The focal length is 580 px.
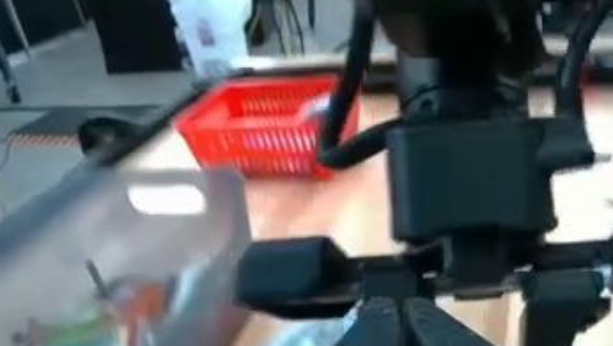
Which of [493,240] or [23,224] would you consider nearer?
[493,240]

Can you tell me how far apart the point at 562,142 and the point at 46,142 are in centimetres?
362.5

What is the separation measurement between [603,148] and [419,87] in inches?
12.34

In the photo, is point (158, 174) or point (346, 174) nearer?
point (158, 174)

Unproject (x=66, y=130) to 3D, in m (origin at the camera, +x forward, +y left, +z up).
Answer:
(3.527, 1.411, 0.243)

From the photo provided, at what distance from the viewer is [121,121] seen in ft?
2.121

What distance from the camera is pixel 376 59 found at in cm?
71.6

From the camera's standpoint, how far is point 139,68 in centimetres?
439.5

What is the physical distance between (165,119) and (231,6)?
326.2 centimetres

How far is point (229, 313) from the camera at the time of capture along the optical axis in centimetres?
32.4

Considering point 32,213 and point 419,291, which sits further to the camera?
point 32,213

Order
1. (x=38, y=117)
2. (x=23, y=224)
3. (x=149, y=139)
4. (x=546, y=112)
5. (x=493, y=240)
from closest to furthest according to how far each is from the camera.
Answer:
(x=493, y=240) < (x=23, y=224) < (x=546, y=112) < (x=149, y=139) < (x=38, y=117)

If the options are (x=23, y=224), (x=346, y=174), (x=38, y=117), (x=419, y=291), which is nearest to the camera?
(x=419, y=291)

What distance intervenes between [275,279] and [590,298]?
0.113 meters

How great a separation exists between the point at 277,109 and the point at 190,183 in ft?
0.801

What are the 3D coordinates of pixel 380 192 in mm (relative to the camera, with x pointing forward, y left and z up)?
(460, -60, -16)

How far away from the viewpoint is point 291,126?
0.477 m

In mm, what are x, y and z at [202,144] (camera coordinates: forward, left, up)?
(516, 90, 24)

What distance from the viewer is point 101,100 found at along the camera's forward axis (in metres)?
3.974

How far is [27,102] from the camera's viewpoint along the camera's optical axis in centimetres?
420.9

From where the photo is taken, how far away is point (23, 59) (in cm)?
531.0

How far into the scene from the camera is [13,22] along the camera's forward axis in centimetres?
506.2

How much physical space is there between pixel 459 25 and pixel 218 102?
42.7 centimetres
